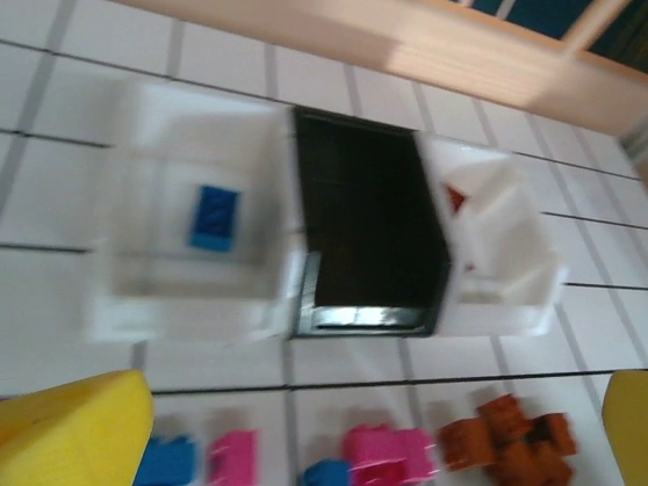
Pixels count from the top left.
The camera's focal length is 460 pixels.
Which sideways direction is toward the orange-brown brick @ 468,449 for the gripper, left or right?
[A] right [B] left
-> A
Is the orange-brown brick @ 468,449 located up or down from the blue lego @ 213,230, as seen in the picture?
[A] up [B] down
-> B
Is the gripper located right or left of the blue lego @ 213,230 in the camera view?
[A] left [B] right
-> B
Does a 20 inches forward stroke of the gripper carry the fingertips past the blue lego @ 213,230?
[A] No [B] Yes
-> B
If the camera-carrying gripper advances 10 inches, do the fingertips travel past the point even with the orange-brown brick @ 468,449?
[A] Yes [B] No
-> A
